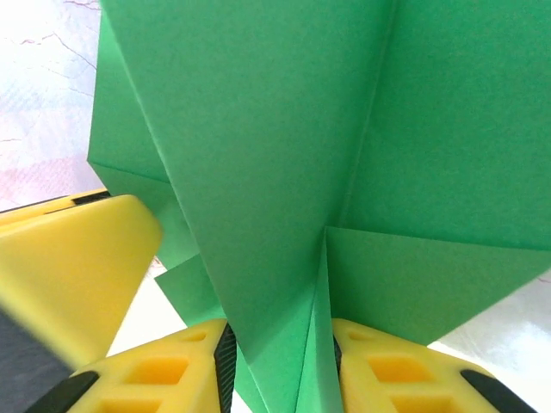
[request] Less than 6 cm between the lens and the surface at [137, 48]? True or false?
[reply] true
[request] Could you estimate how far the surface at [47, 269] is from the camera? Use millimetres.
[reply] It's roughly 66 mm from the lens.
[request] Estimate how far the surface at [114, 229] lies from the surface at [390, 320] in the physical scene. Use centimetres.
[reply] Looks like 7.0 cm.
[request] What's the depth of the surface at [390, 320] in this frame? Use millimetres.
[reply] Around 80 mm.
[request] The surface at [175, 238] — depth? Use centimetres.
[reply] About 10.7 cm from the camera.
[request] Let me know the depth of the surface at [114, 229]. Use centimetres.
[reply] The depth is 8.2 cm.
